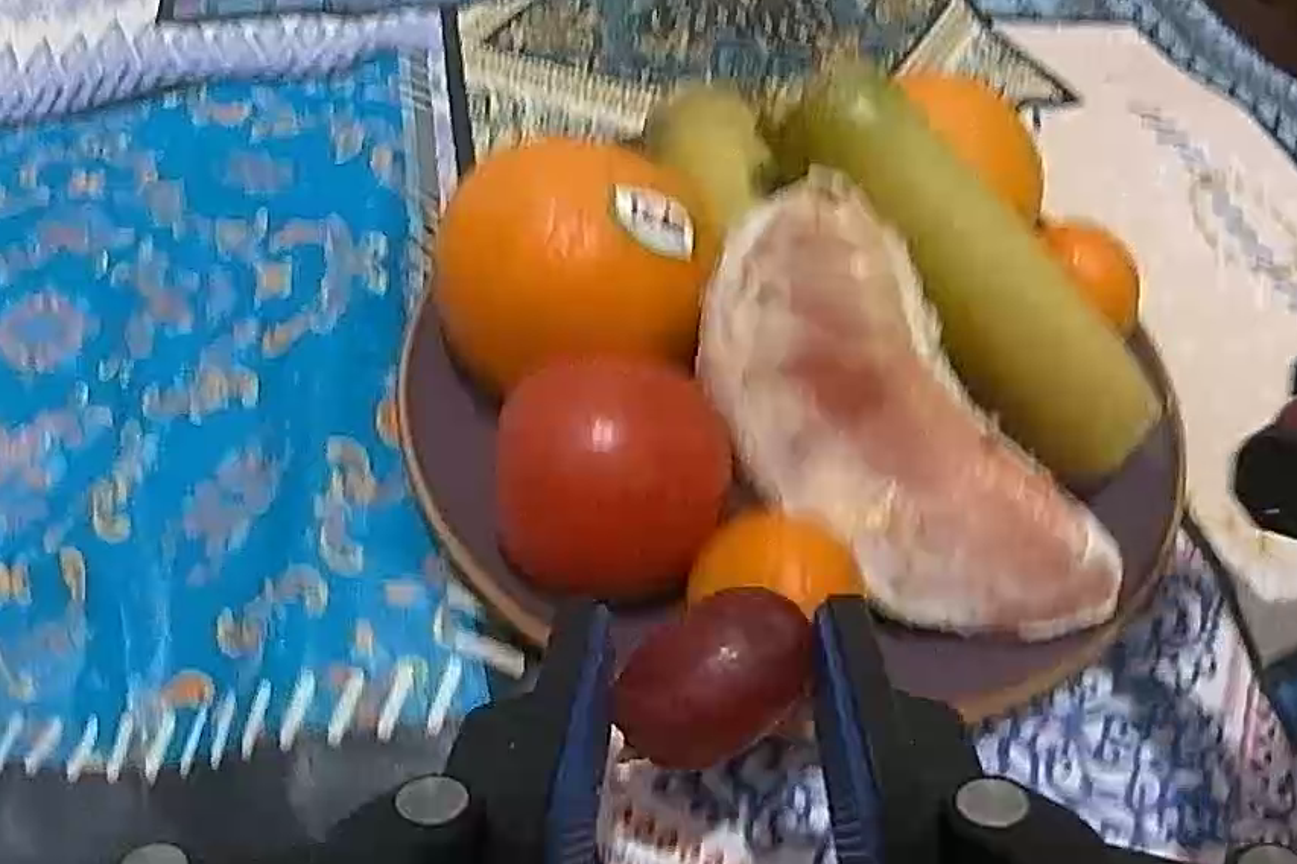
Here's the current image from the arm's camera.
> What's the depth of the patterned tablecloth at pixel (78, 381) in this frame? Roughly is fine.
20 centimeters
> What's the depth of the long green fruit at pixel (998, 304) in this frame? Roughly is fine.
20 centimeters
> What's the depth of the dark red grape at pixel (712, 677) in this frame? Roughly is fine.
11 centimeters
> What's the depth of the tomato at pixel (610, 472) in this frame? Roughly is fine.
16 centimeters
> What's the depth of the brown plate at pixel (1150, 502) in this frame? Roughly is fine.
21 centimeters
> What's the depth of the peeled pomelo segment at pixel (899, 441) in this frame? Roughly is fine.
18 centimeters
